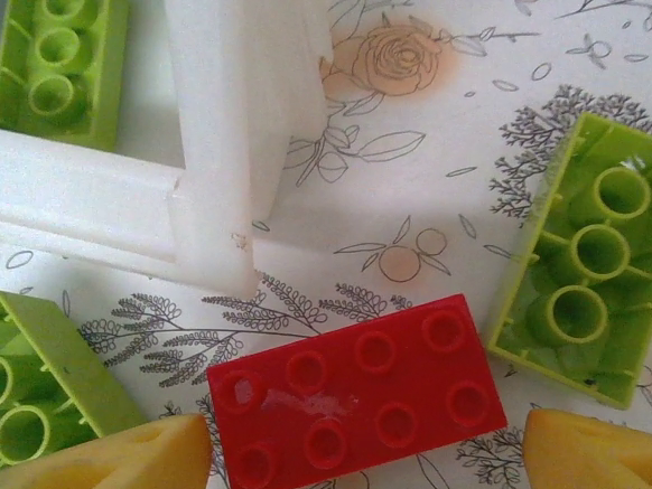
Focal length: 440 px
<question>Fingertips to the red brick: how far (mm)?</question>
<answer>13 mm</answer>
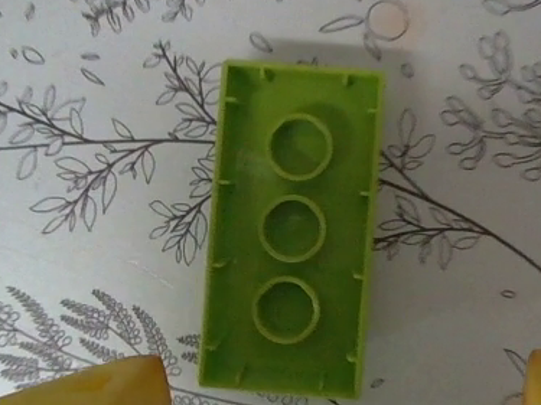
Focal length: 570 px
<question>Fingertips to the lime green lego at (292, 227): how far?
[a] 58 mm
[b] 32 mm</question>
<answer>b</answer>
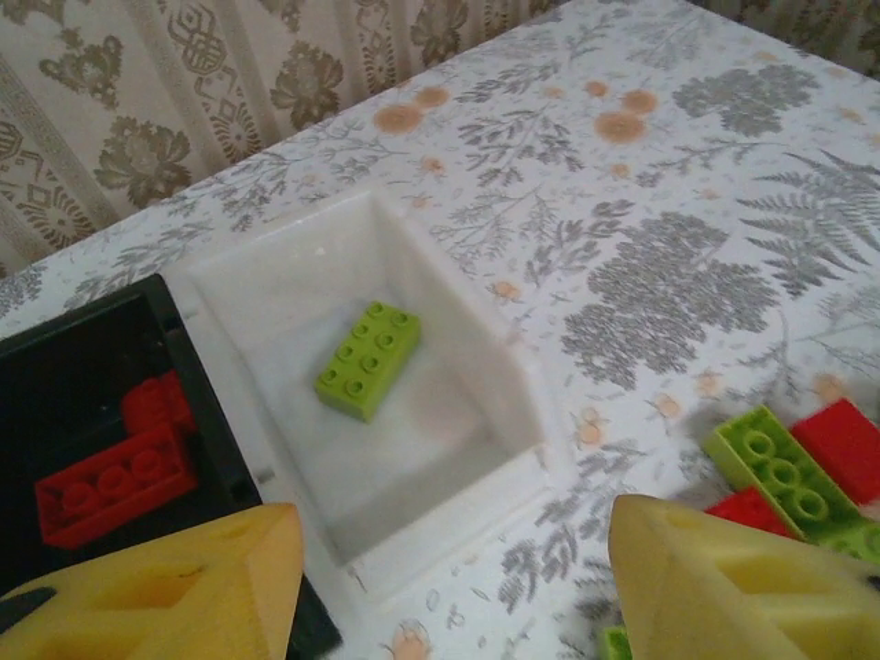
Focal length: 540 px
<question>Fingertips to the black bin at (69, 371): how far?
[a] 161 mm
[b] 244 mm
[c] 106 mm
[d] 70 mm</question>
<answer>b</answer>
